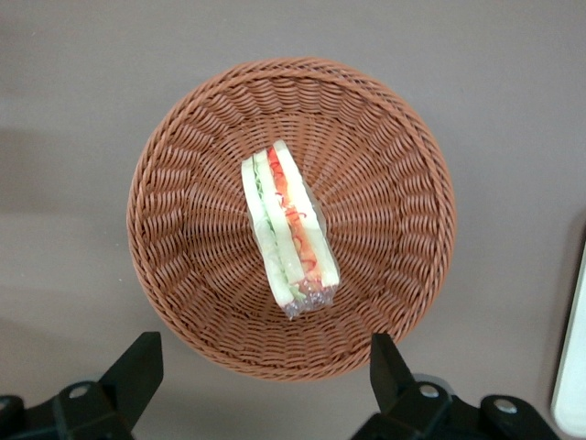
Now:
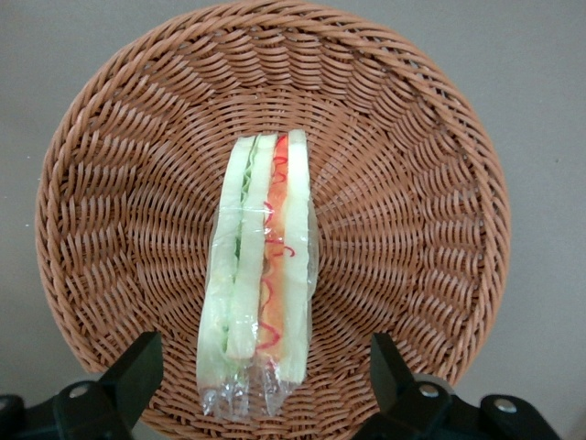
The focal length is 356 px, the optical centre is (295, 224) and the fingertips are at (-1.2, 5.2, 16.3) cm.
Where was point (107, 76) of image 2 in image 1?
[148, 154]
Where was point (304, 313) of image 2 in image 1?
[325, 244]
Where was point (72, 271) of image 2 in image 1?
[168, 292]
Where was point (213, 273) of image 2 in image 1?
[262, 244]
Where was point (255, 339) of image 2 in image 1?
[302, 269]
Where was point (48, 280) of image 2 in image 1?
[155, 302]
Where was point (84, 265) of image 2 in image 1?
[173, 286]
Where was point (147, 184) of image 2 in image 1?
[192, 217]
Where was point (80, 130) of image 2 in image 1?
[142, 196]
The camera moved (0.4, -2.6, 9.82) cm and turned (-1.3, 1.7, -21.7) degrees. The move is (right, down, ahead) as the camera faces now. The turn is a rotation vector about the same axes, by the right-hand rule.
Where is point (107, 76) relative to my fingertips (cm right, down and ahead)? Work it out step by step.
Same point in image 1: (148, 154)
Lens distortion: small
With the camera's turn undone = (148, 154) rotated by (1.3, -1.7, 21.7) degrees = (173, 93)
Parallax in x = 173 - 107 = 66 px
Pixels from centre = 173 - 295 = -122 px
Depth = (focal length · move right - pixels from centre · move ahead) / parallax = (356 · 0.4 - (-122) · 9.82) / 66 = (142.4 - (-1198.04)) / 66 = 1340.44 / 66 = 20.3 cm
Right of the camera = (x - centre x) · depth / focal length = (107 - 295) · 20.3 / 356 = -10.7 cm
Down from the camera = (y - centre y) · depth / focal length = (76 - 224) · 20.3 / 356 = -8.4 cm
Offset = (right, down, depth) - fingertips = (-10.7, -8.4, 20.3) - (-1.2, 5.2, 16.3) = (-9.5, -13.6, 4.0) cm
Is that point where the fingertips would close? no
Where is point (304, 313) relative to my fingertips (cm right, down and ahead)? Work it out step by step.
Same point in image 1: (325, 244)
Lens distortion: small
With the camera's turn undone = (325, 244) rotated by (1.3, -1.7, 21.7) degrees = (307, 244)
Parallax in y = 244 - 313 = -69 px
Pixels from centre = 244 - 224 = 20 px
Depth = (focal length · move down - pixels from centre · move ahead) / parallax = (356 · (-2.6) - 20 · 9.82) / (-69) = (-925.6 - 196.4) / (-69) = -1122 / (-69) = 16.3 cm
Right of the camera = (x - centre x) · depth / focal length = (304 - 295) · 16.3 / 356 = 0.4 cm
Down from the camera = (y - centre y) · depth / focal length = (313 - 224) · 16.3 / 356 = 4.1 cm
Offset = (right, down, depth) - fingertips = (0.4, 4.1, 16.3) - (-1.2, 5.2, 16.3) = (1.6, -1.1, 0.0) cm
Is that point where the fingertips would close? maybe
